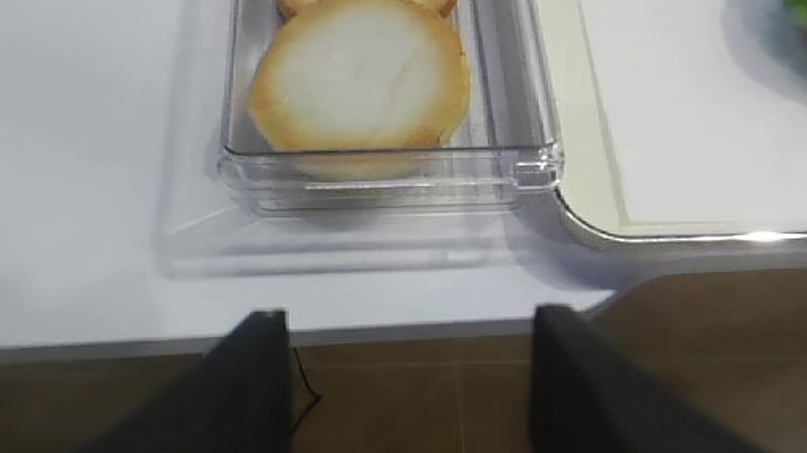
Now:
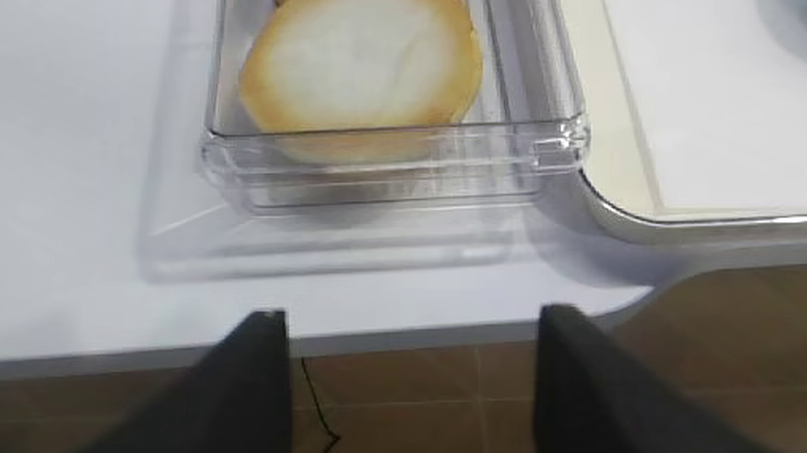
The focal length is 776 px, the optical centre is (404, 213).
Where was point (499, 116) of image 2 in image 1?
[484, 128]
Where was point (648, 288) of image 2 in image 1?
[612, 291]
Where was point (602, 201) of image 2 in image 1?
[573, 216]
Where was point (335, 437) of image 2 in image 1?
[317, 397]
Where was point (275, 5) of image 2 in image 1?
[281, 20]
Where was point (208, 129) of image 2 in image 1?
[224, 146]
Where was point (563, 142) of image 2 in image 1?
[540, 165]
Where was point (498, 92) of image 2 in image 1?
[482, 101]
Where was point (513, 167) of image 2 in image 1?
[496, 186]
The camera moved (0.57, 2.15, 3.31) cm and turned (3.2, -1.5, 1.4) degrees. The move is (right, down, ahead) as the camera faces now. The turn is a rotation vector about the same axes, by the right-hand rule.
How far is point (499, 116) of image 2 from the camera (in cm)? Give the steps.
In image 1: (484, 128)
Lens distortion: small
Without the rotation = (484, 128) rotated by (-3.2, 1.5, -1.4) degrees = (503, 169)
Parallax in y = 169 - 116 = 53 px
Pixels from centre = 169 - 213 = -44 px
Depth = (focal length * move down - pixels from centre * move ahead) / parallax = (776 * 2.15 - (-44) * 3.31) / 53 = (1668.4 - (-145.64)) / 53 = 1814.04 / 53 = 34.2 cm
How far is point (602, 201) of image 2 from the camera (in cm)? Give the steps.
In image 1: (573, 216)
Lens distortion: small
Without the rotation = (573, 216) rotated by (-3.2, 1.5, -1.4) degrees = (595, 255)
Parallax in y = 255 - 201 = 54 px
Pixels from centre = 255 - 213 = 42 px
Depth = (focal length * move down - pixels from centre * move ahead) / parallax = (776 * 2.15 - 42 * 3.31) / 54 = (1668.4 - 139.02) / 54 = 1529.38 / 54 = 28.3 cm
